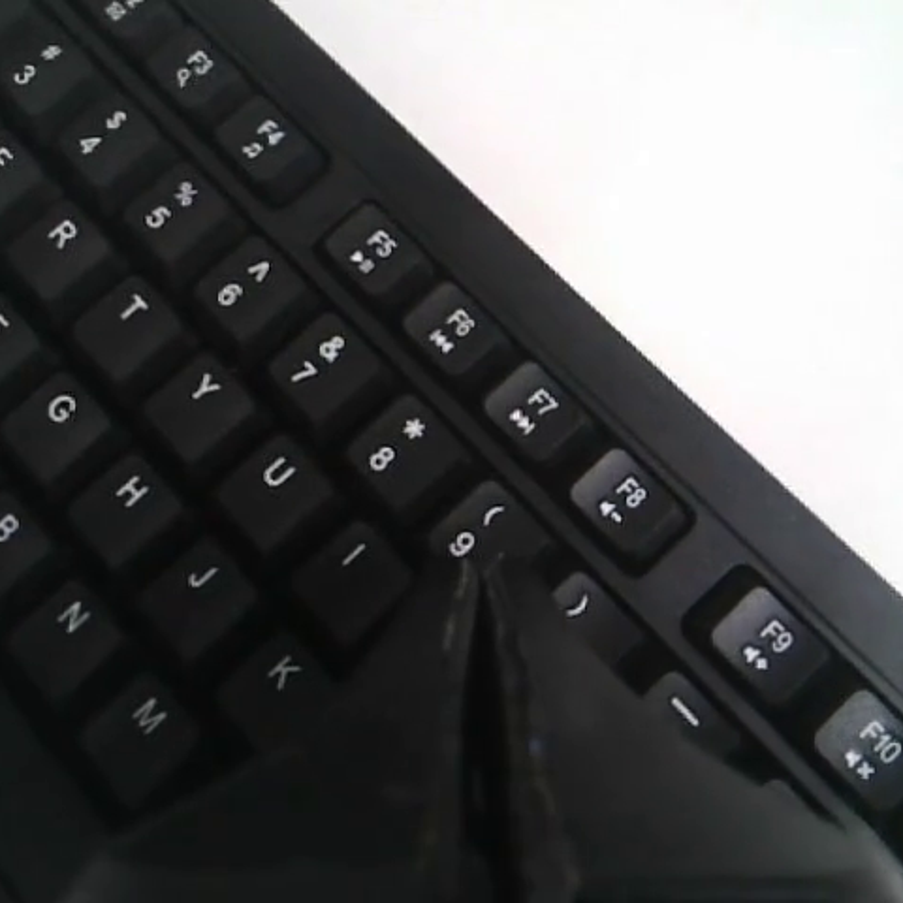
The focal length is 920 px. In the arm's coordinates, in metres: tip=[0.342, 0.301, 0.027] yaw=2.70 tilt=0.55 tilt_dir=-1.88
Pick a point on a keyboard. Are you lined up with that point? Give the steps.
Keyboard: at (215, 365)
Spot straight below the gripper: (484, 664)
Offset right in the picture ≈ -0.045 m
Offset up in the picture ≈ 0.045 m
Picture right, in the arm's axes = (cos(yaw), sin(yaw)) = (cos(2.70), sin(2.70)) = (-0.904, 0.427)
Picture up, in the arm's axes = (-sin(yaw), cos(yaw)) = (-0.427, -0.904)
Move = offset right × picture right + offset up × picture up = -0.045 × (-0.904, 0.427) + 0.045 × (-0.427, -0.904) = (0.021, -0.060) m
New position = tip + move = (0.342, 0.301) + (0.021, -0.060) = (0.363, 0.241) m
Length of the move = √(0.021² + (-0.060)²) = 0.064 m
Lined up (within 0.02 m)? 0.064 ≥ 0.02, so no
